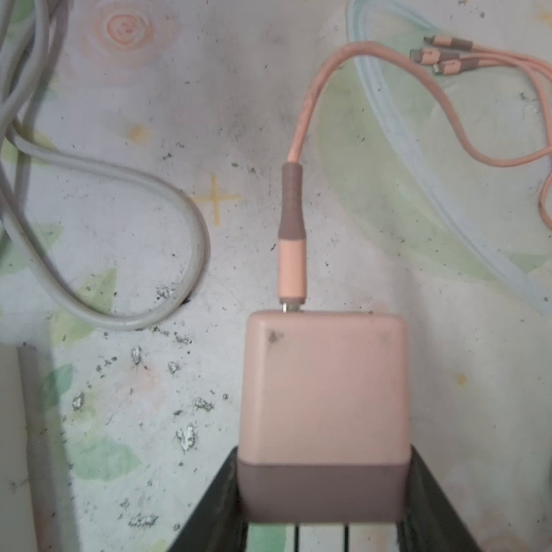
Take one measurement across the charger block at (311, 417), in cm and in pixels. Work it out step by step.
Real span ≈ 3.9 cm
Edge pixels: (241, 417), (408, 417)
Apparent span = 408 - 241 = 167 px
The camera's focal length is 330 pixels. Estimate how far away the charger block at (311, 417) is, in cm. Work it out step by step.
Distance = focal length * real span / apparent span = 330 * 3.9 / 167 = 7.7 cm
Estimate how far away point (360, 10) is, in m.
0.261
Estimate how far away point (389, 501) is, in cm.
7.5
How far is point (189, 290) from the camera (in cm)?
18.0
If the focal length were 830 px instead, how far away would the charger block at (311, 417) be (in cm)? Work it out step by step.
Distance = focal length * real span / apparent span = 830 * 3.9 / 167 = 19.4 cm
